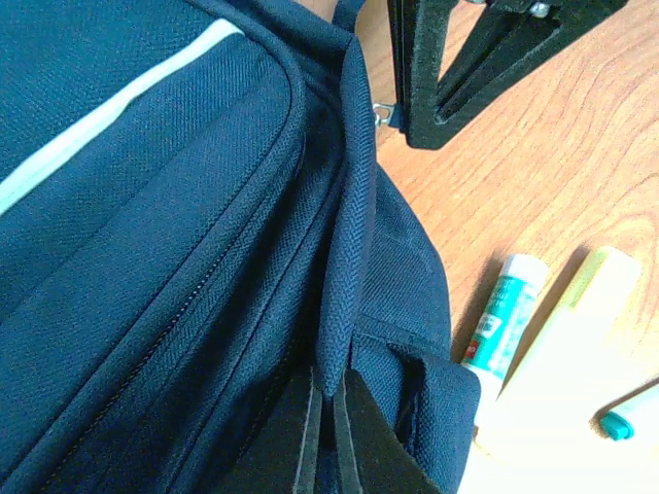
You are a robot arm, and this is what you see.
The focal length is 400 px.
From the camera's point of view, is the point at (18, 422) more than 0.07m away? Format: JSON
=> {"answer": true}
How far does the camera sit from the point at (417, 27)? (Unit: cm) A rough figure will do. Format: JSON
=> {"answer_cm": 12}
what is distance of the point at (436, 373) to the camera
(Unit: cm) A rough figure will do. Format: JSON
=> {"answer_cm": 11}
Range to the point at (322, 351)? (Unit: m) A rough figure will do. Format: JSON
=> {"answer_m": 0.09}
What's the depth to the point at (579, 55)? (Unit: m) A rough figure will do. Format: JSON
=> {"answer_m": 0.25}
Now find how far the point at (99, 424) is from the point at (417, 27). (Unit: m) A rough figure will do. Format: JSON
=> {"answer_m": 0.15}
